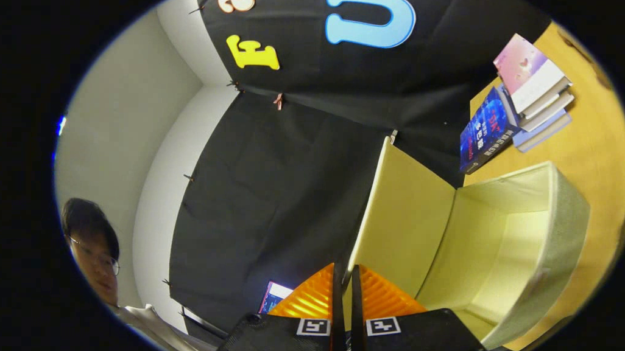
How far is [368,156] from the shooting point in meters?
0.983

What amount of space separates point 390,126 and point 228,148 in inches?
38.69

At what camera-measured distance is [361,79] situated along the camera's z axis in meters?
0.821

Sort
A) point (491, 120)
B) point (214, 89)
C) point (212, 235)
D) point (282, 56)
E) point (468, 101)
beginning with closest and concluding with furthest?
point (491, 120)
point (468, 101)
point (282, 56)
point (212, 235)
point (214, 89)

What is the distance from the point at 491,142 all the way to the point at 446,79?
1.455ft

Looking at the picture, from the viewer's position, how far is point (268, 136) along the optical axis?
1.156m

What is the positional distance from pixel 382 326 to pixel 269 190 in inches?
39.92

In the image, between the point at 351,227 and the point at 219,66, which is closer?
the point at 351,227

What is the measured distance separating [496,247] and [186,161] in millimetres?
1944

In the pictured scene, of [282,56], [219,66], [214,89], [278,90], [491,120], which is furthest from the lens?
[214,89]

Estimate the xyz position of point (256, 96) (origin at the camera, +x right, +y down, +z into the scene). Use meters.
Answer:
(-0.430, -0.651, 1.311)

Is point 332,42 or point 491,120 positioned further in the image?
point 332,42

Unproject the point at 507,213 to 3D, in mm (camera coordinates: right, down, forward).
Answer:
(374, 84, 242)

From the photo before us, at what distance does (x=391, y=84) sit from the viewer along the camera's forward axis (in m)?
0.768

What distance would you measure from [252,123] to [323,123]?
467 mm

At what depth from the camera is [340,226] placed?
905 mm

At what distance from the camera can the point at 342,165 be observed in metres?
0.998

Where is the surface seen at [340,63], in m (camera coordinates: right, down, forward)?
(0.098, -0.584, 0.768)

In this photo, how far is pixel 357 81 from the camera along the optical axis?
2.774 feet

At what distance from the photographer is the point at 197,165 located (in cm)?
119.9

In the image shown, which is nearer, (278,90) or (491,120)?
(491,120)

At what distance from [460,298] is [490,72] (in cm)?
81.5

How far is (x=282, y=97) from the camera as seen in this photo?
3.988 ft
